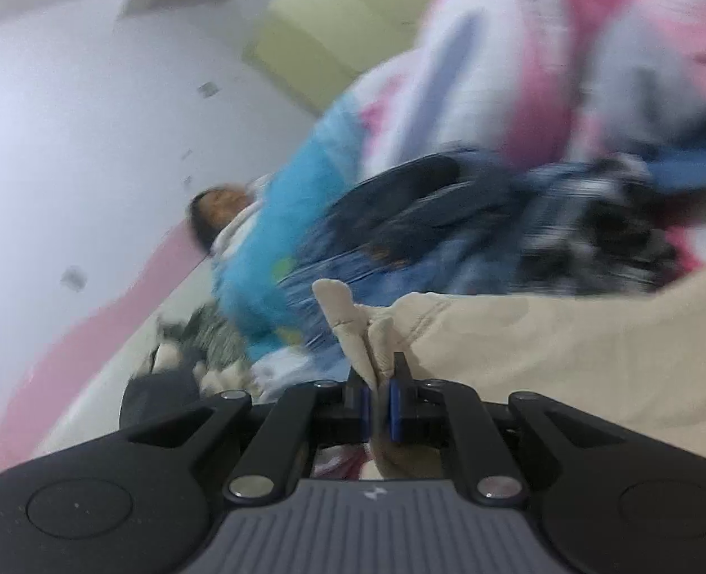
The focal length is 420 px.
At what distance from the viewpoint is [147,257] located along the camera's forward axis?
1.312 metres

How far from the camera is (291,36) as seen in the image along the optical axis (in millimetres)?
1982

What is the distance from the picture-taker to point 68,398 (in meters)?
0.930

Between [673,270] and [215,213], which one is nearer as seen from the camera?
[673,270]

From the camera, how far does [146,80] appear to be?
171.2 cm

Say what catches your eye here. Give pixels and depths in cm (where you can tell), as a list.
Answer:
- person [216, 207]: 129.8 cm
- pink quilt [621, 27]: 30.0 cm
- beige trousers [593, 359]

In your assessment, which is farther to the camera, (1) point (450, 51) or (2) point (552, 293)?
(1) point (450, 51)

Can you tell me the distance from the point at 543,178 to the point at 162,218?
1420mm

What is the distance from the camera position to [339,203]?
0.447 m

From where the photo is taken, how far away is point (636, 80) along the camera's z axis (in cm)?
29.1

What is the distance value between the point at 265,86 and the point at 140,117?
0.832 meters

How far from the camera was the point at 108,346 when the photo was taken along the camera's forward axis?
1.072m

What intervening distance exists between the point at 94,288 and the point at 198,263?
0.377 m

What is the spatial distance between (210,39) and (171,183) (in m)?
1.238

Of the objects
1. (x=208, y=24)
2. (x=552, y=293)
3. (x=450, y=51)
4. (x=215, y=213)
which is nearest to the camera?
(x=552, y=293)

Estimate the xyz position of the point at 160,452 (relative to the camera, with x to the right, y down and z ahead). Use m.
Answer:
(-0.034, 0.029, 0.063)

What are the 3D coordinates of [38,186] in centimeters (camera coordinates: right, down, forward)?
(-115.9, -34.9, 119.1)

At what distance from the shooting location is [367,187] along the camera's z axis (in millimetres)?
411
